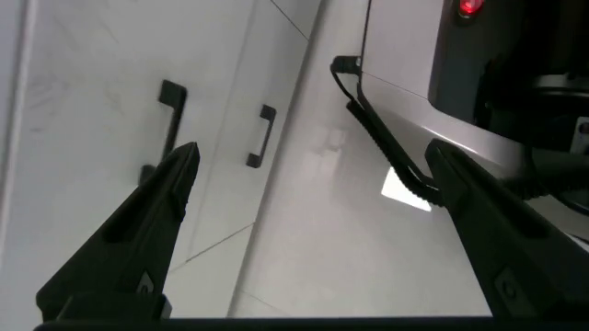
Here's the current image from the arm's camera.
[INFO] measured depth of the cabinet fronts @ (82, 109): 8.1 inches
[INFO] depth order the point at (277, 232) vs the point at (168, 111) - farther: The point at (277, 232)
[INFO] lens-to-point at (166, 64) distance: 10.1 inches
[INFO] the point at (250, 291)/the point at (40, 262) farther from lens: The point at (250, 291)
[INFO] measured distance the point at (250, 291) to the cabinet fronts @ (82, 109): 25.0 inches
